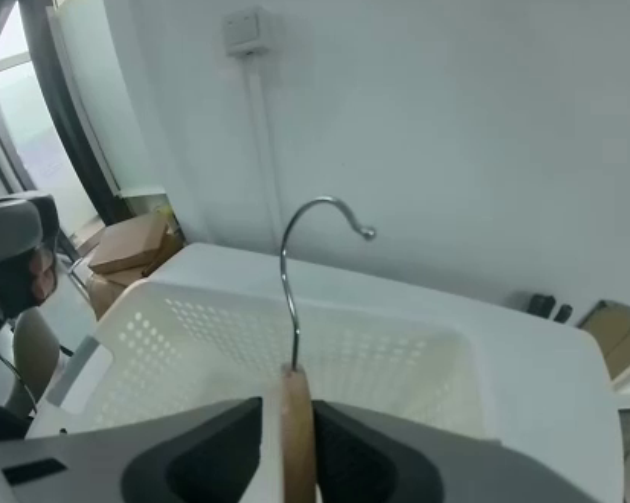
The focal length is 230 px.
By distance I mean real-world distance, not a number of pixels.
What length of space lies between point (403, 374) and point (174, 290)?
0.879 feet

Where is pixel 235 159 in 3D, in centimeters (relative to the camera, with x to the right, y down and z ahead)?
(-19.9, -24.4, 56.4)

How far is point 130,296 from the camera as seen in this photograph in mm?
212

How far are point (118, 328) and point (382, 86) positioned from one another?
1.839 feet

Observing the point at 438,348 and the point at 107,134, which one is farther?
the point at 107,134

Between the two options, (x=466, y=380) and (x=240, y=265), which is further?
(x=240, y=265)

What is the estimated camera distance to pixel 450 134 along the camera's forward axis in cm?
40.9

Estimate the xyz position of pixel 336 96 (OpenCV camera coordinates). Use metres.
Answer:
(0.047, -0.308, 0.426)

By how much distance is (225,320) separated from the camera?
23.9 cm

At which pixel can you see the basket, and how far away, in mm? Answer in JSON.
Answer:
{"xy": [392, 352], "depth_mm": 203}

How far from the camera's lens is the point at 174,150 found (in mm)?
571

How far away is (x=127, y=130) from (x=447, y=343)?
1503 mm

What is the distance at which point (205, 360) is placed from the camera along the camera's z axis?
30.6 cm

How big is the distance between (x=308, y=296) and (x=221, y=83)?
0.520 metres

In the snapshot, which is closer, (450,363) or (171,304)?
(450,363)

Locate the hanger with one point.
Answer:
[296,459]

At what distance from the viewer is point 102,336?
174mm

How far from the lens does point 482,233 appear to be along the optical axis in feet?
1.654

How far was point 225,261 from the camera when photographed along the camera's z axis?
23.73 inches
